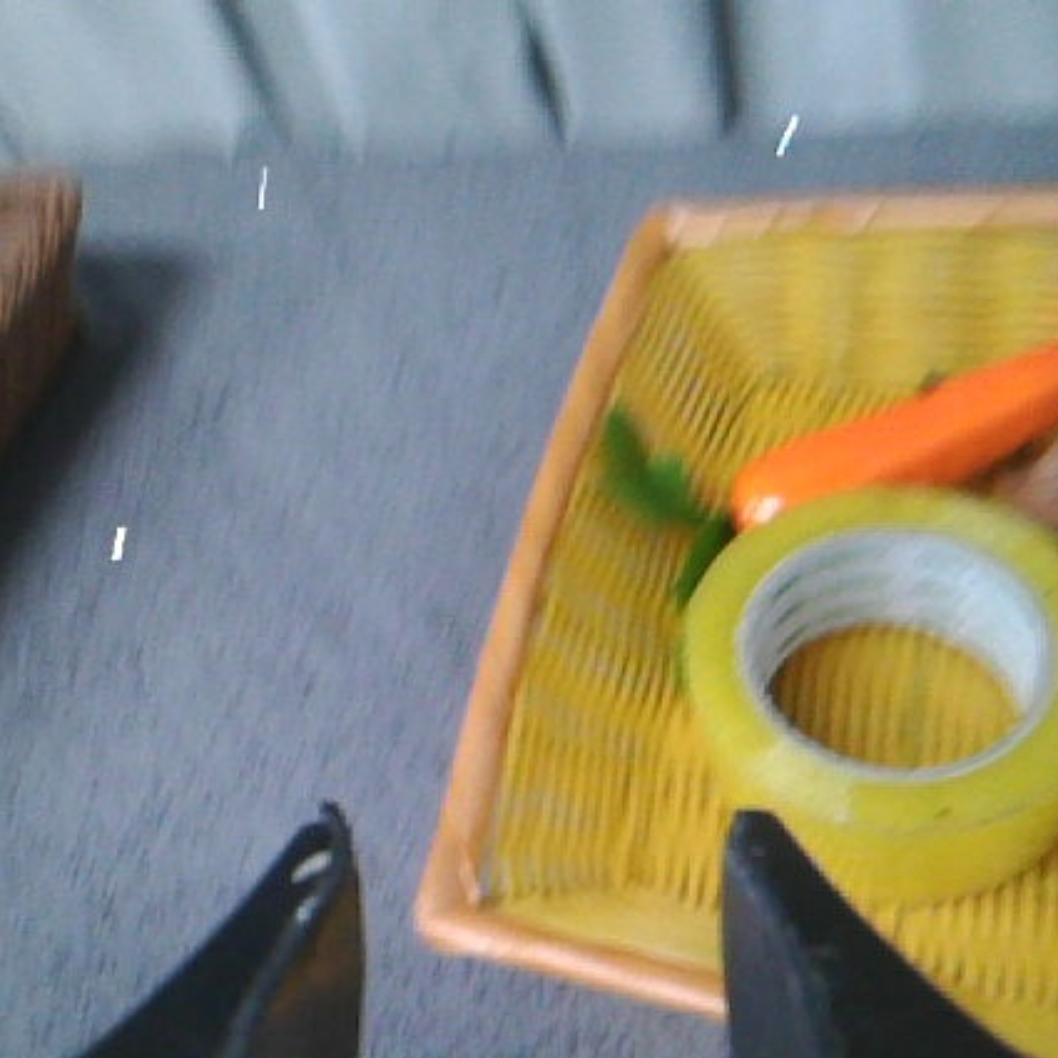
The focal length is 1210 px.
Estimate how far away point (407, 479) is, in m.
0.486
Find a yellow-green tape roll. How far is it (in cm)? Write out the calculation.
Pixel: (949, 566)
Edges: (903, 489), (903, 899)
Size in pixels = 899 - 489 = 410 px
Actual size: about 11.6 cm
Depth = focal length * actual size / size in pixels = 1210 * 11.6 / 410 = 34.2 cm
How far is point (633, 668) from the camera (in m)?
0.381
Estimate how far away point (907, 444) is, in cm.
38.2
